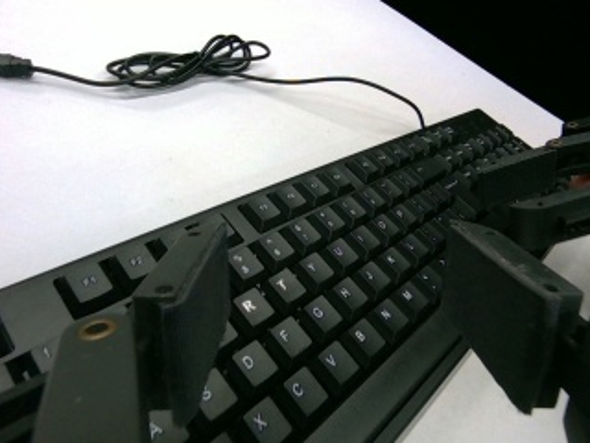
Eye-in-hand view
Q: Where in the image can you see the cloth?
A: not in view
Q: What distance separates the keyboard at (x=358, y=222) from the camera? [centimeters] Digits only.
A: 22.2
